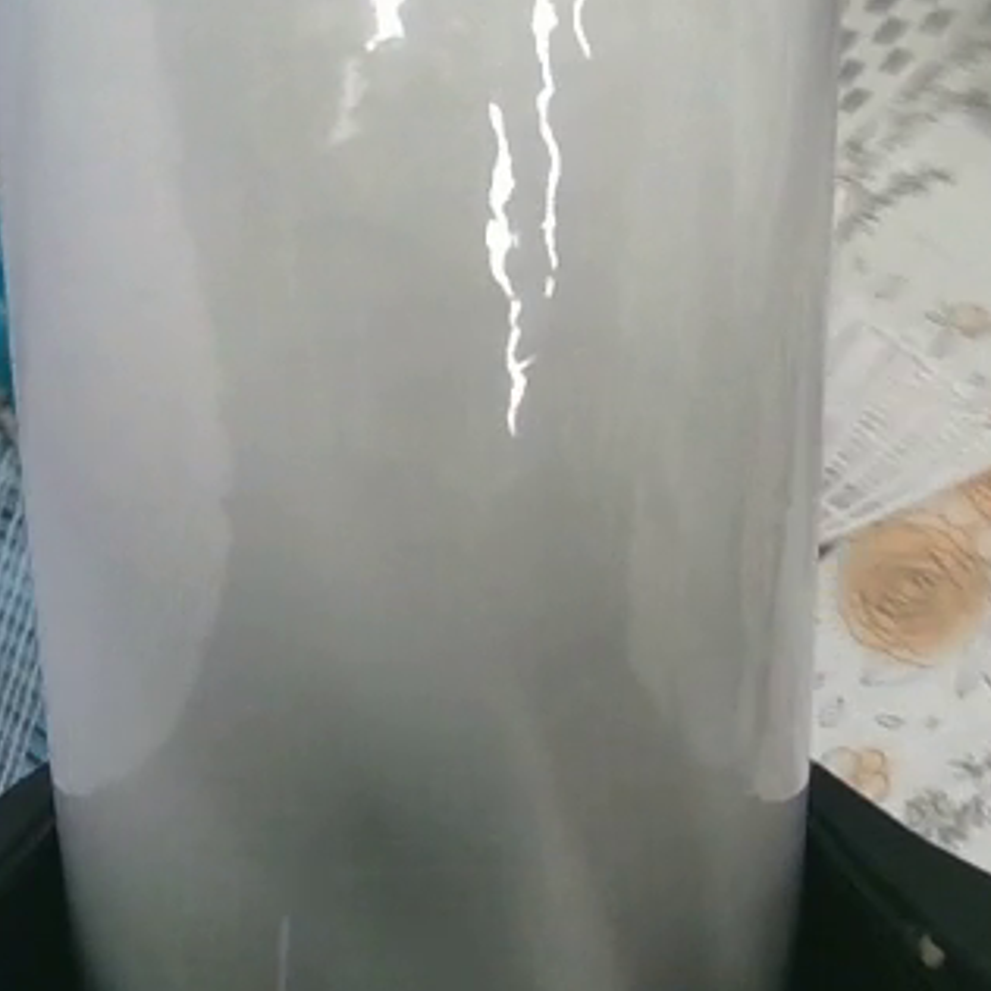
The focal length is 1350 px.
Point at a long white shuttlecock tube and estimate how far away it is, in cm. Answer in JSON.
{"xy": [409, 54], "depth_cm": 7.6}
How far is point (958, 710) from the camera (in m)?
0.35
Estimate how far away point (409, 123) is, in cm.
7.6
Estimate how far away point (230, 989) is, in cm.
9.2
